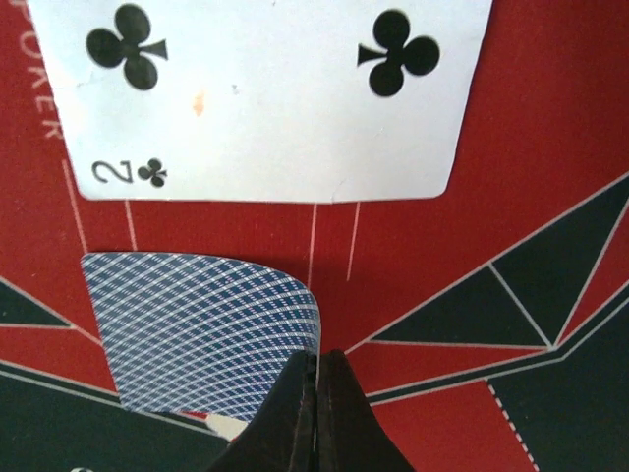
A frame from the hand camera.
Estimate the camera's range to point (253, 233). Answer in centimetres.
Estimated at 9.6 centimetres.
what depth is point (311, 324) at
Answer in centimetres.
Approximately 10.7 centimetres.
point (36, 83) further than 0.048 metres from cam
Yes.
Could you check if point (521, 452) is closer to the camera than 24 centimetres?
Yes.
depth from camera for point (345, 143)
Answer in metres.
It's about 0.084 metres away.
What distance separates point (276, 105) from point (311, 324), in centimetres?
Just about 5.9 centimetres.
